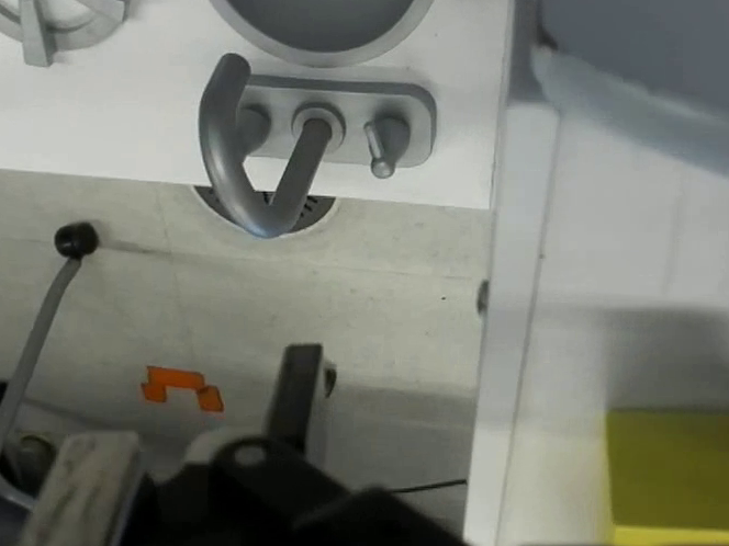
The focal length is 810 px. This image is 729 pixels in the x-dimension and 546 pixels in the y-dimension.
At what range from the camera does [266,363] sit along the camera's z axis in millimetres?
1509

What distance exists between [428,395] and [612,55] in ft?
4.577

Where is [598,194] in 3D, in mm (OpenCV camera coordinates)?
(42, -14, 142)

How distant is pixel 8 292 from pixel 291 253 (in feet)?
1.827

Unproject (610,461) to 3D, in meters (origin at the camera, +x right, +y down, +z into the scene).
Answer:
(0.051, 0.039, 0.164)

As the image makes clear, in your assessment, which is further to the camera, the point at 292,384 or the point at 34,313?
the point at 34,313

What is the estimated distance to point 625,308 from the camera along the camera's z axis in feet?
0.519

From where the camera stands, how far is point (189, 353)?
60.01 inches

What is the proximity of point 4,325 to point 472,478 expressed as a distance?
1.532 m

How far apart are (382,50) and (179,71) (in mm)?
147

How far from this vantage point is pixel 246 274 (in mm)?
1377

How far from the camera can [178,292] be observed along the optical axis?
56.25 inches

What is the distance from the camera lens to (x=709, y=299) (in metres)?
0.154

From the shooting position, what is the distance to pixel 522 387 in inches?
6.95

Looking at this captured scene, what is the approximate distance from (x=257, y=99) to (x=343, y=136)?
0.064 metres

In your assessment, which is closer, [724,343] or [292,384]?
[292,384]

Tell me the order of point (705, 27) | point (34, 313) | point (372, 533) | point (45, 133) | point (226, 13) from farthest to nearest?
point (34, 313)
point (45, 133)
point (226, 13)
point (705, 27)
point (372, 533)

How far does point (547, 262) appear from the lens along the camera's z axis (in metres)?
0.153

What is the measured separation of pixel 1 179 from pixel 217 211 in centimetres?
36.3

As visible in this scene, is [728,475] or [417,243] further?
[417,243]

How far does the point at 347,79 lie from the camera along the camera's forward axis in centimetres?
56.8

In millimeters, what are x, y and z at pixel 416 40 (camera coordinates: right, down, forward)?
(36, -158, 546)

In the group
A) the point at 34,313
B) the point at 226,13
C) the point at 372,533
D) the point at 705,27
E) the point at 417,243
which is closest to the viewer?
the point at 372,533
